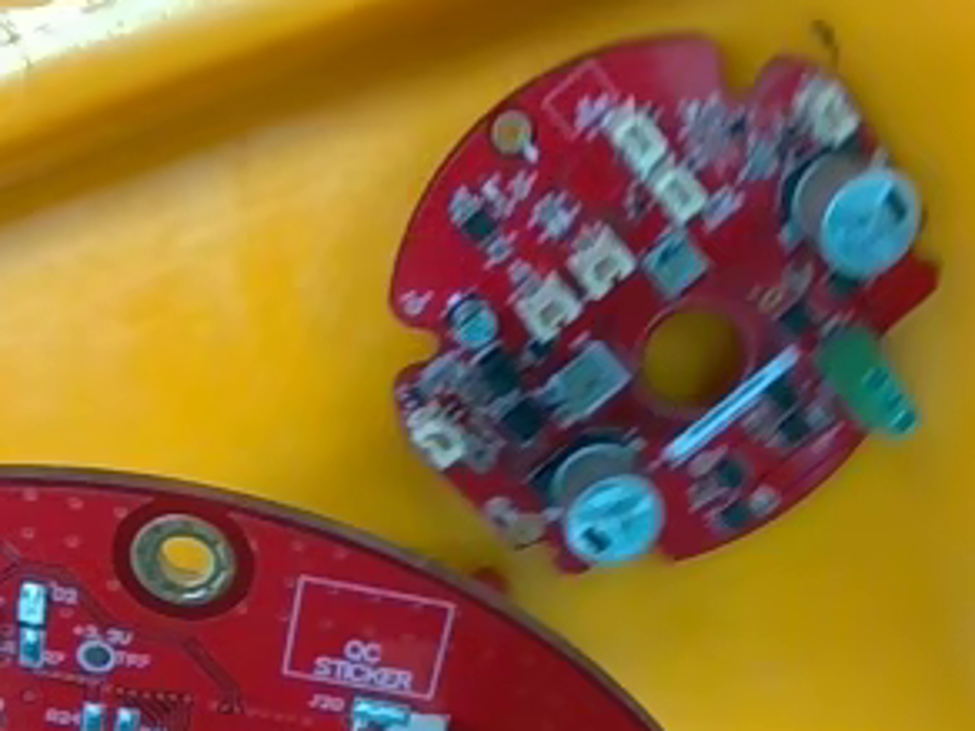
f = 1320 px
- width (the circuit board at <545, 268>): 9.0 cm.
- the circuit board at <545, 268> depth: 21.1 cm.
